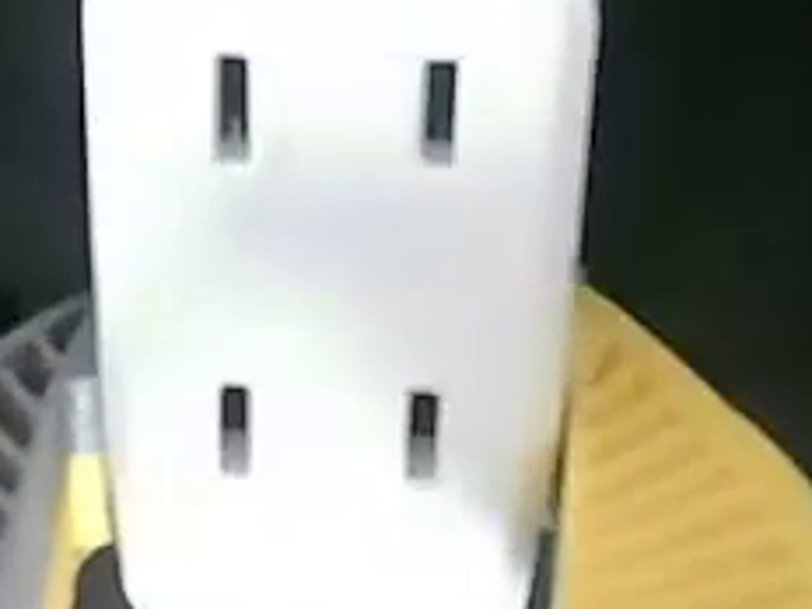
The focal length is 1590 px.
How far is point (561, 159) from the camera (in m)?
0.10
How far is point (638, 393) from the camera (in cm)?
10.9
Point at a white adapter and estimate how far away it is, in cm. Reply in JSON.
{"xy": [334, 71], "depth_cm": 9.7}
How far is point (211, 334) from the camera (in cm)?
10.6
